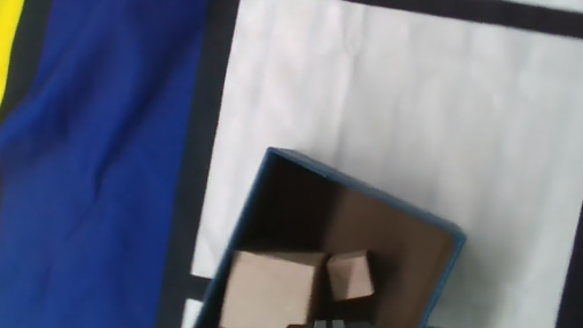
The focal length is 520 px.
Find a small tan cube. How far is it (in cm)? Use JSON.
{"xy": [349, 273], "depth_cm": 39.1}
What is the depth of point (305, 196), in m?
0.42
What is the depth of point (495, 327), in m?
0.41
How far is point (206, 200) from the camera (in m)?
0.43
